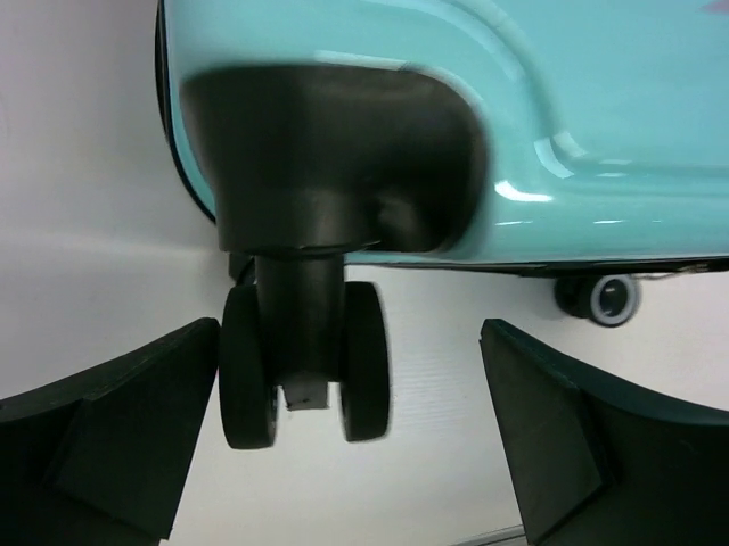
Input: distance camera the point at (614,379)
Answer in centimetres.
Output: 9 cm
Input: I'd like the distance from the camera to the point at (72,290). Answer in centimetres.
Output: 28 cm
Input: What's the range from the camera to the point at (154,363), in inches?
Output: 4 in
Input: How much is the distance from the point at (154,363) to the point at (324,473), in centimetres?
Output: 28 cm
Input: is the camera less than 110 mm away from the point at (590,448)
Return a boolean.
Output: True
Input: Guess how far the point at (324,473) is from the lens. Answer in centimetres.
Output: 35 cm
